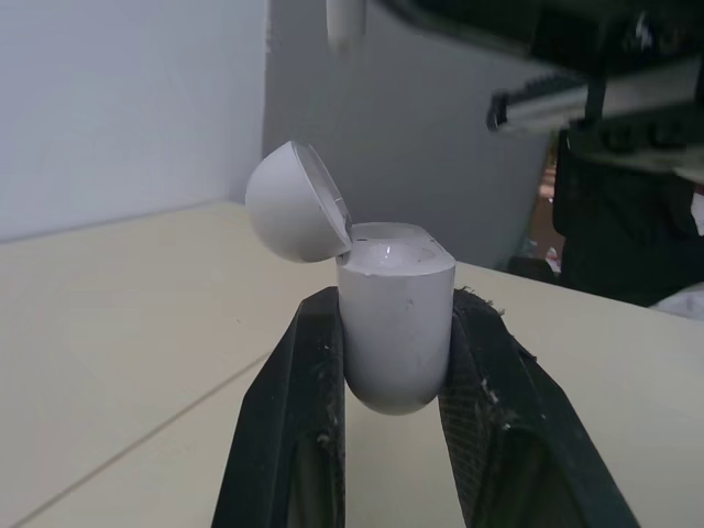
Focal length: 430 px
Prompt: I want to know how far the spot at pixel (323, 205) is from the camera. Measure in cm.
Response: 7.1

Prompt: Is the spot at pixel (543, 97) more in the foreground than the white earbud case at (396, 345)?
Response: No.

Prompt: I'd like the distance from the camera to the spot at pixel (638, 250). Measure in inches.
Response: 33.1

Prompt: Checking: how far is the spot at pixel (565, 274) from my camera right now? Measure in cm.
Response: 86.8

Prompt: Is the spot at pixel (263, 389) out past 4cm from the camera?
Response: Yes.

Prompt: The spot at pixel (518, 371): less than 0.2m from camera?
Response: Yes.

